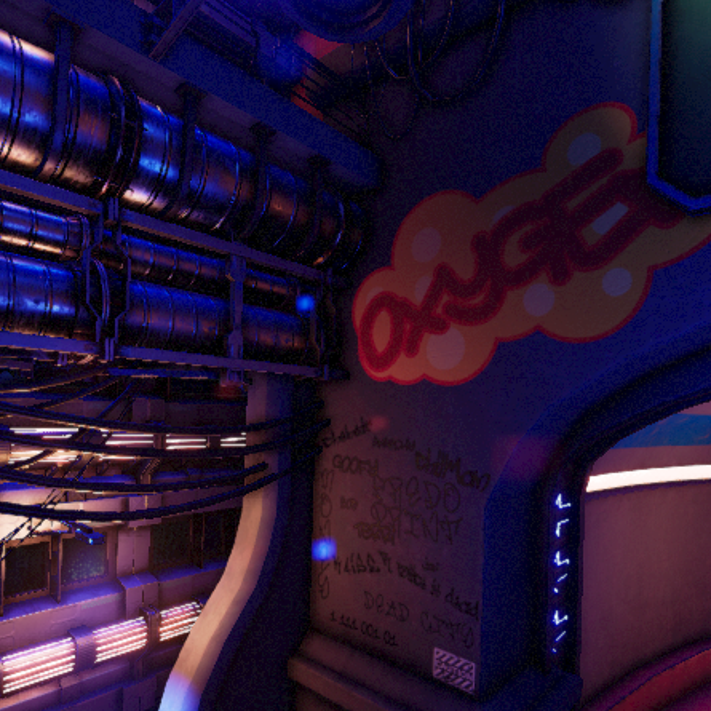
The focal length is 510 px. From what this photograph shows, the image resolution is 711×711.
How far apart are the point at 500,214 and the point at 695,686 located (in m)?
20.2

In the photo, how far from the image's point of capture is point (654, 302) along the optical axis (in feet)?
27.9

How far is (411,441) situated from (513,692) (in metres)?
5.51

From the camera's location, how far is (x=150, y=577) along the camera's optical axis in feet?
40.4

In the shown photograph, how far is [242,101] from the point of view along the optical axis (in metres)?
9.18

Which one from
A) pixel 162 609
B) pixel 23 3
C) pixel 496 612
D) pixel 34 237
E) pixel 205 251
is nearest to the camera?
pixel 23 3

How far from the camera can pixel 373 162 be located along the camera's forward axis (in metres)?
12.0

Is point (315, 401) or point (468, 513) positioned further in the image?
point (315, 401)

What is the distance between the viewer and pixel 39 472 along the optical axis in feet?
35.5

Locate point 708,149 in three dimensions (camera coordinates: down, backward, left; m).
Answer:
(-2.75, -7.80, -4.78)

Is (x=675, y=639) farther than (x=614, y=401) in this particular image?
Yes

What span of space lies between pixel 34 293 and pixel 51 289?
256 millimetres

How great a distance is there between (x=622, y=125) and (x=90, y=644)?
1443 cm

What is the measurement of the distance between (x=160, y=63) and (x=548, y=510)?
11276 mm

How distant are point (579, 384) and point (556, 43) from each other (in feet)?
19.9

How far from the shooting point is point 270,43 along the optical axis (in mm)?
16654

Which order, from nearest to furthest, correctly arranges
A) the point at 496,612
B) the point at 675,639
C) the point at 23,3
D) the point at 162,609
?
the point at 23,3, the point at 496,612, the point at 162,609, the point at 675,639

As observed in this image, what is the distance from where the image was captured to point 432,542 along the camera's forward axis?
10.4 m

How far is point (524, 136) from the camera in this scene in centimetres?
1021

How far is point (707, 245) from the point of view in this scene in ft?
26.9

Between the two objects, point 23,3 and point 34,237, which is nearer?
point 23,3

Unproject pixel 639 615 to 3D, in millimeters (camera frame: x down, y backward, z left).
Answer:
(9318, -18133, -9997)

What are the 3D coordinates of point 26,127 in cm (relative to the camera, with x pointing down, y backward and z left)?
(-303, -687, 444)
